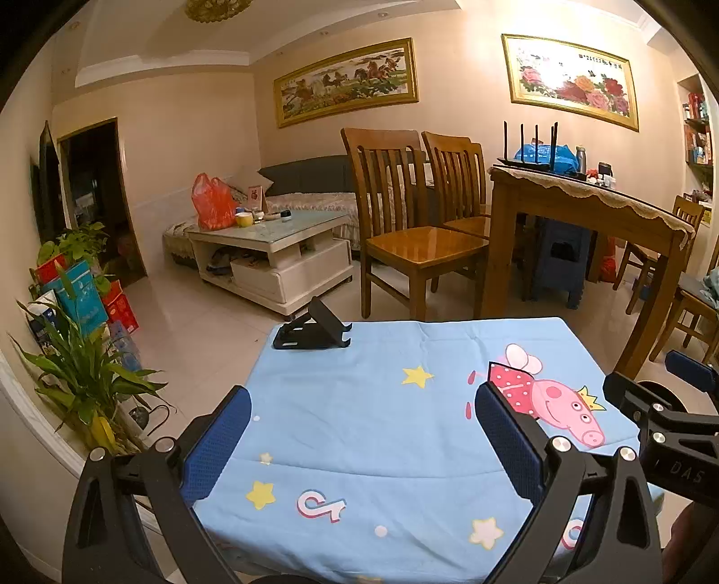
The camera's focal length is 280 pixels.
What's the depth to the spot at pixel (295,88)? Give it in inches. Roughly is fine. Maybe 96 inches.
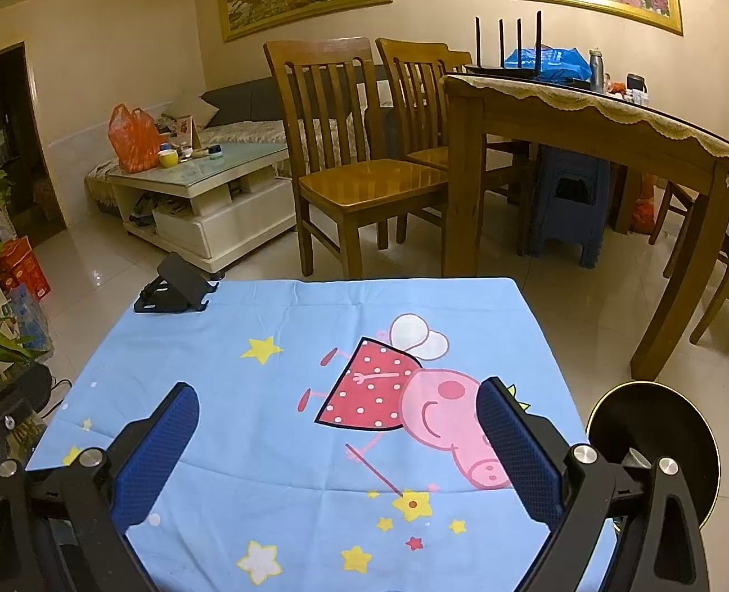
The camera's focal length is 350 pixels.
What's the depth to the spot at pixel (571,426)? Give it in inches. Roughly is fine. Maybe 12 inches.
